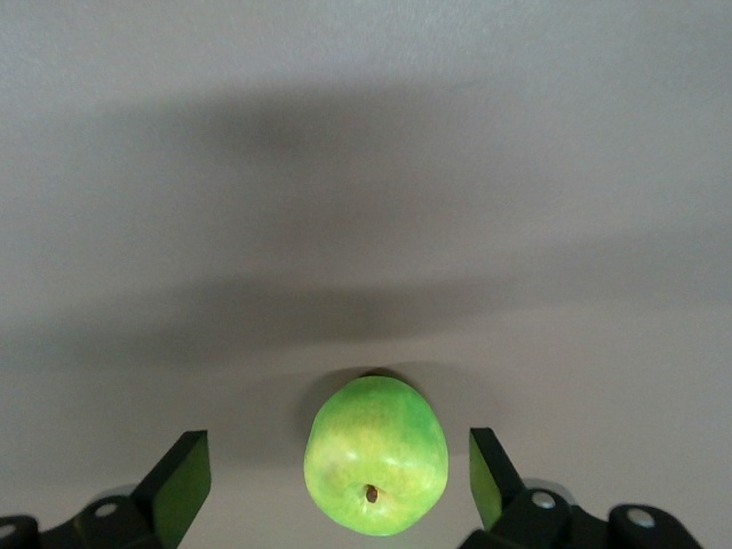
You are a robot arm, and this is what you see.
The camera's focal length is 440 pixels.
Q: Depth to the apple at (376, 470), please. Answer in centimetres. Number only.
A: 22.3
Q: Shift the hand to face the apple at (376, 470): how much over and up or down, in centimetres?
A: right 1.5, then down 4.5
